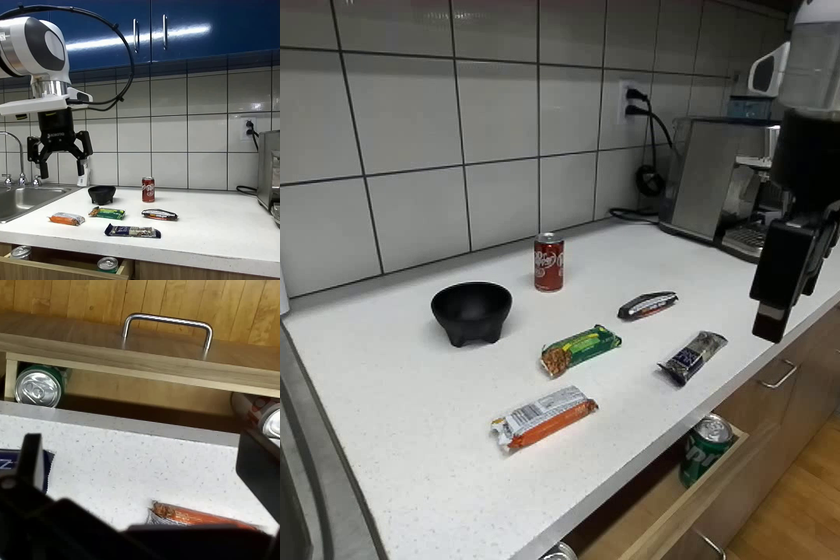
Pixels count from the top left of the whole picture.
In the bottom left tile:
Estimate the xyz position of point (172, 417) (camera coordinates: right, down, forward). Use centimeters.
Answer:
(4.3, -0.5, 52.7)

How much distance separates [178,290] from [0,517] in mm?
1135

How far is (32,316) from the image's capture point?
0.474m

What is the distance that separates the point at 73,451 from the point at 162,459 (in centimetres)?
9.3

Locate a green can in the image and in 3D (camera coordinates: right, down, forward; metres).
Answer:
(38, 388), at (-0.113, -0.035, 0.395)

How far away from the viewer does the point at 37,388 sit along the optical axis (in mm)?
394

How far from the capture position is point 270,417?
1.433 ft

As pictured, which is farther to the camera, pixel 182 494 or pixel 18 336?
pixel 182 494

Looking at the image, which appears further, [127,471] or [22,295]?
[22,295]

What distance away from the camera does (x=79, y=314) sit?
44.69 inches

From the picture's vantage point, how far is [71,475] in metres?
0.385

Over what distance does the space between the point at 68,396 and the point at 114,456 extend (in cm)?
16.2

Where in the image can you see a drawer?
[148, 362]

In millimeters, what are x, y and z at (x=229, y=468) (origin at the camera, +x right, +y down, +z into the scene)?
(89, 48, 397)

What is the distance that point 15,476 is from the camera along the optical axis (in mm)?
111

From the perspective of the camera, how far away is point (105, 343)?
401 millimetres

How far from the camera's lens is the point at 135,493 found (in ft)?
1.313

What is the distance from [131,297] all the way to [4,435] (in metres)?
0.878

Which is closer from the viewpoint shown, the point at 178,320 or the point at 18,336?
the point at 18,336
